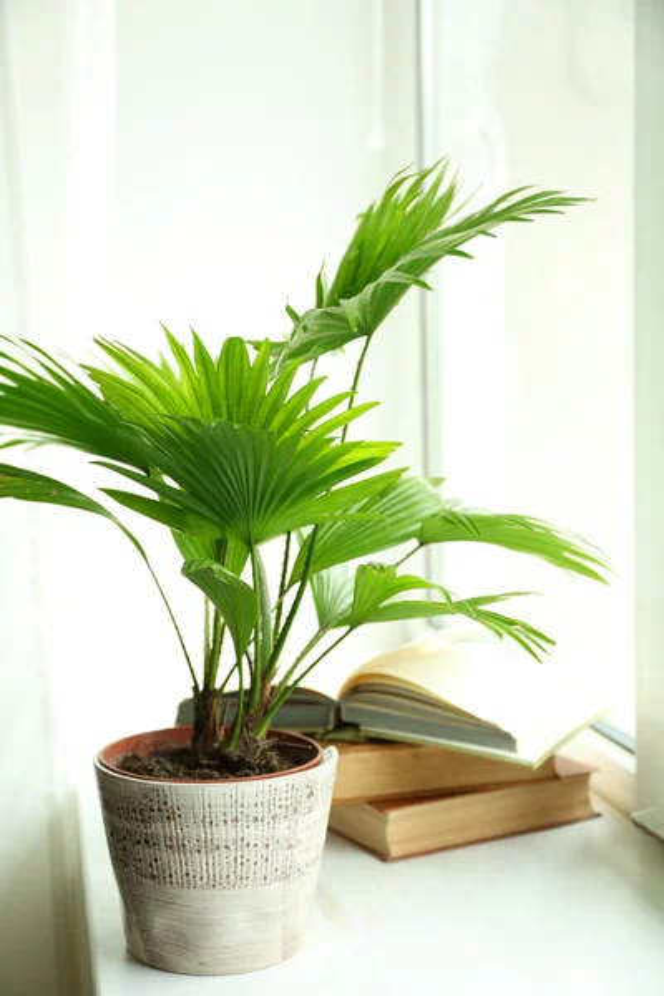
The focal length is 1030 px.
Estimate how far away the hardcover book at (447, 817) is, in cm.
95.8
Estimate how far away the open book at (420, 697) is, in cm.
95.8
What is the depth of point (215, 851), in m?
0.682
